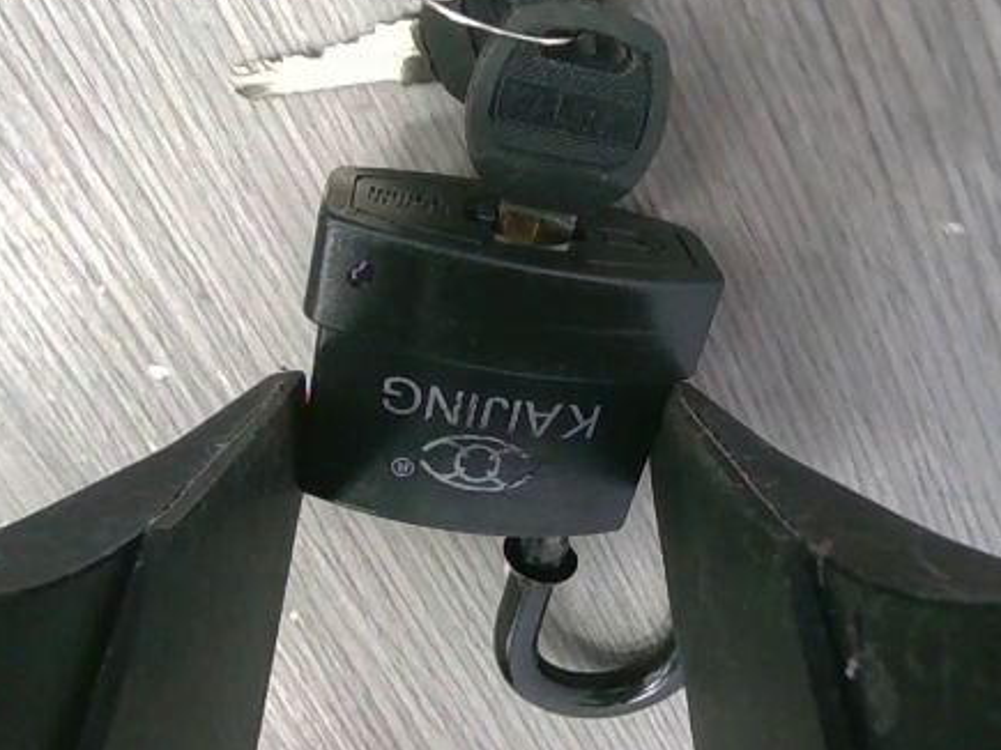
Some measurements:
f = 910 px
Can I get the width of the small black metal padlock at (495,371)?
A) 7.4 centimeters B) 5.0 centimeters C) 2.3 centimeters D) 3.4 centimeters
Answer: B
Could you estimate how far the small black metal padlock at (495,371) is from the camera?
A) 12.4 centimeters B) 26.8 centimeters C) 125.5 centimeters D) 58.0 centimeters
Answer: A
